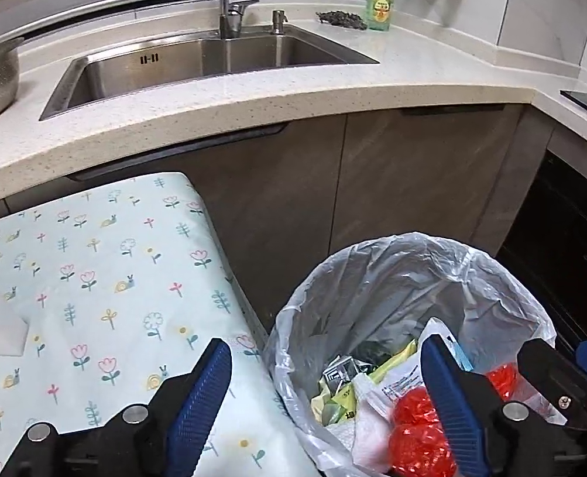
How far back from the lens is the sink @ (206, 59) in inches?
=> 31.3
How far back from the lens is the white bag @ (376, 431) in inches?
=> 12.2
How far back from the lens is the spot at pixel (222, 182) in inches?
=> 19.8
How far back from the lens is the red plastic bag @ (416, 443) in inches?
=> 9.0
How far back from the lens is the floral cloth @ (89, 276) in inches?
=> 11.5
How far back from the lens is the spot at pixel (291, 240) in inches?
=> 25.3
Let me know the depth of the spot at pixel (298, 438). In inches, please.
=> 7.9
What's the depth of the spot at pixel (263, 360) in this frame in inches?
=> 9.8
